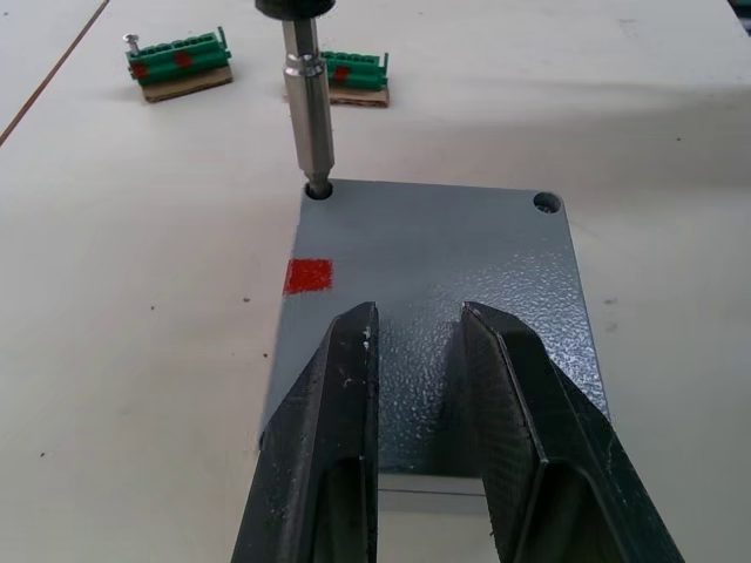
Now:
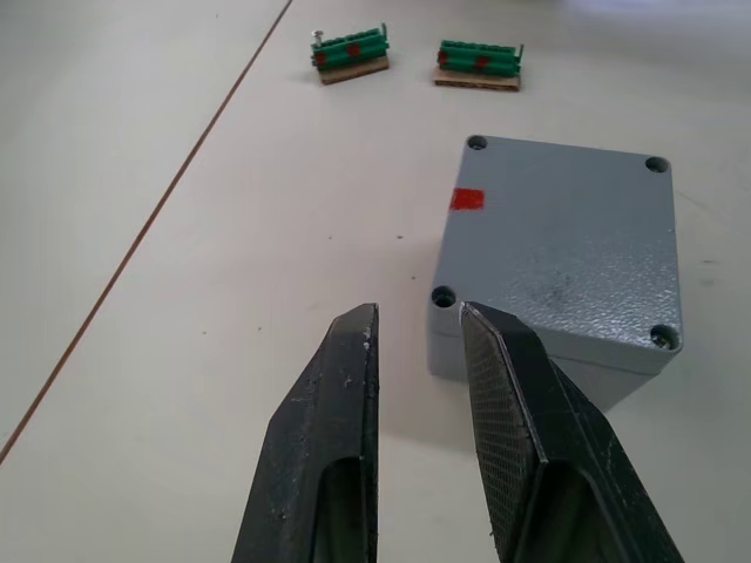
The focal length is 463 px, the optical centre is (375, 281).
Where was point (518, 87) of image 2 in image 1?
[386, 102]
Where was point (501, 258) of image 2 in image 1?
hidden
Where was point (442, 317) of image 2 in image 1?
hidden
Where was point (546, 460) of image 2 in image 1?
on the gripper
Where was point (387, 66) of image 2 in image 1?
[231, 78]
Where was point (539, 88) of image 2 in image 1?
[410, 103]
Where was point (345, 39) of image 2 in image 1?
[172, 45]
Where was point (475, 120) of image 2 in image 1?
[338, 143]
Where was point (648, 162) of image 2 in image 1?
[536, 199]
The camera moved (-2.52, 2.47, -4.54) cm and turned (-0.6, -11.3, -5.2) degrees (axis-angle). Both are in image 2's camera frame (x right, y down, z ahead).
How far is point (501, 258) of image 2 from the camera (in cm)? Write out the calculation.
Same point in image 1: hidden, so can't triangulate
Depth ≈ 14.5 cm
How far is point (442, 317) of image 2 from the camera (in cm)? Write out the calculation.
Same point in image 1: hidden, so can't triangulate
Depth ≈ 14.0 cm
